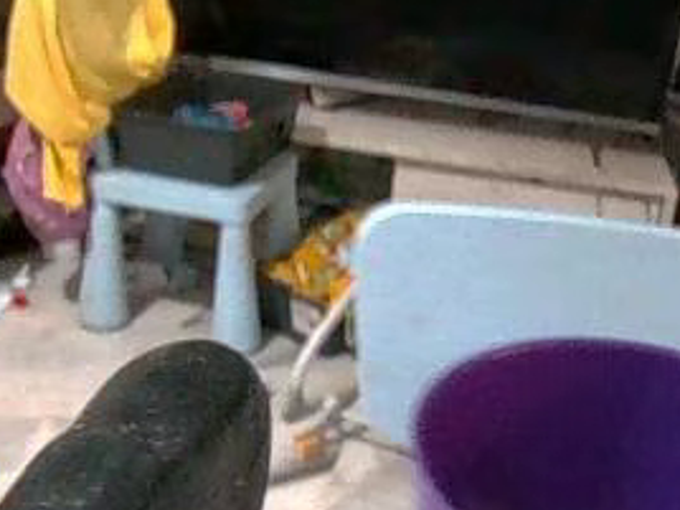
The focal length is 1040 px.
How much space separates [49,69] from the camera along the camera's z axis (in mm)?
1616

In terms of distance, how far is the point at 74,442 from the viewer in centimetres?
8.4

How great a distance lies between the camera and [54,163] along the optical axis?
1.673m

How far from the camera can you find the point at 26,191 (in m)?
1.706

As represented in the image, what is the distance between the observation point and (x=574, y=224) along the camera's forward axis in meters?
0.753

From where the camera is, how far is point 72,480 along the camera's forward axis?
0.239ft

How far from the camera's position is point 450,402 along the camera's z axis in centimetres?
63.9

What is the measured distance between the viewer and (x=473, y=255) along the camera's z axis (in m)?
0.766

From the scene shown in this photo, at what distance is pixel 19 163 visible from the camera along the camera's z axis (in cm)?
170.4
